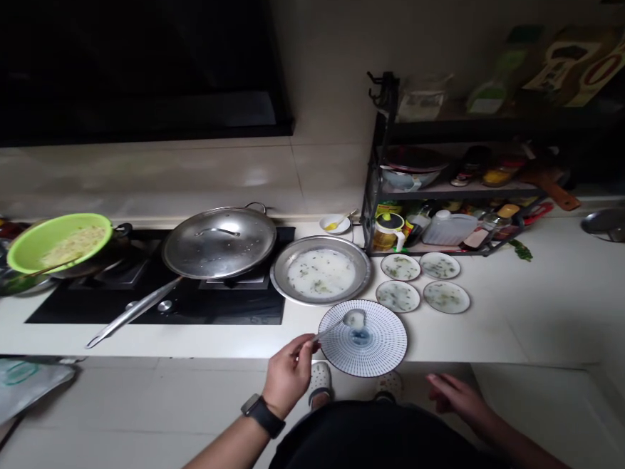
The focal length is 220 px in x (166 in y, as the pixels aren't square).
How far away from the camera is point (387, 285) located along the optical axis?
0.621 meters

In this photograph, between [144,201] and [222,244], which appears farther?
[144,201]

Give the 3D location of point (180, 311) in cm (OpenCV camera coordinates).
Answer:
(-44.8, 34.7, 77.1)

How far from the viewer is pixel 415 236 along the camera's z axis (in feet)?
2.252

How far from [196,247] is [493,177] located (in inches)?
30.79

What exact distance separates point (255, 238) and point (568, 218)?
1.169m

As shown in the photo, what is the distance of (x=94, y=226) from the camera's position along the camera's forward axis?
0.773 metres

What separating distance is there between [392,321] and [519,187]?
53.4 cm

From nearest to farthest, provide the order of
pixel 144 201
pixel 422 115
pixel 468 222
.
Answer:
1. pixel 422 115
2. pixel 468 222
3. pixel 144 201

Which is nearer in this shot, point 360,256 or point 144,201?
point 360,256

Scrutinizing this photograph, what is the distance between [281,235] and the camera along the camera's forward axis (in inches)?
33.66

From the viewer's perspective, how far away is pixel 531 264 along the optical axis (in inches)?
26.42

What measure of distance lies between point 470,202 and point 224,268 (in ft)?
2.524

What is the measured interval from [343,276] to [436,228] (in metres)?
0.348

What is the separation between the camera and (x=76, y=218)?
78.1cm

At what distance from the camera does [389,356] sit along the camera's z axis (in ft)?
1.587

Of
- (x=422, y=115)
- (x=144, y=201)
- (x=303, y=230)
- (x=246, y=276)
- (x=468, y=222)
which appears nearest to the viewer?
(x=422, y=115)

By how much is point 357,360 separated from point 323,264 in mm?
349

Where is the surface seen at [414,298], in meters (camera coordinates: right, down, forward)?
(0.283, 0.235, 0.590)

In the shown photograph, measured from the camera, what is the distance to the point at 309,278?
698 millimetres

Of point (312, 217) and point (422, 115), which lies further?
point (312, 217)

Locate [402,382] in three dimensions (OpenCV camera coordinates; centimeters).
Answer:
(47.2, 102.2, 111.4)

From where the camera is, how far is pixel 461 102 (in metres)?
0.420
